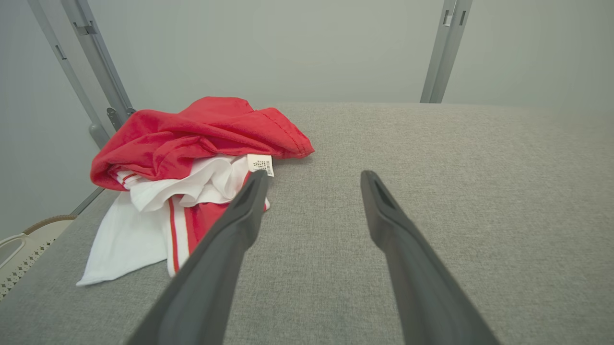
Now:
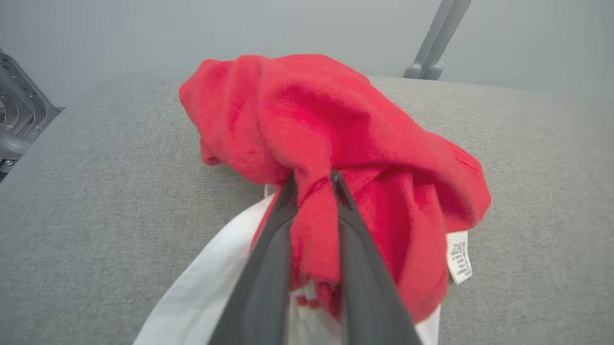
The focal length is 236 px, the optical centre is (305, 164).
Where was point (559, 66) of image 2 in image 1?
[562, 93]
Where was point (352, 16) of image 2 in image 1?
[363, 71]
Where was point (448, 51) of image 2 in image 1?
[449, 91]
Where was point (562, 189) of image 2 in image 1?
[495, 143]
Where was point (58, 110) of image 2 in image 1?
hidden
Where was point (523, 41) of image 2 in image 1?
[516, 75]
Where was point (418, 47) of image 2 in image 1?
[420, 89]
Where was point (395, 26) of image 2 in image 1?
[397, 75]
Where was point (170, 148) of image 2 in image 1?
hidden
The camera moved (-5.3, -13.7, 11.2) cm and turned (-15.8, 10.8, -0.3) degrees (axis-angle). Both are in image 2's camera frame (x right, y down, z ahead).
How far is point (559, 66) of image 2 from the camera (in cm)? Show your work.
In image 1: (562, 93)
Lens distortion: too large to triangulate
Estimated depth: about 62.4 cm
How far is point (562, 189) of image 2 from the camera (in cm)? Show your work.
In image 1: (495, 143)
Lens distortion: too large to triangulate
Estimated depth: about 20.6 cm
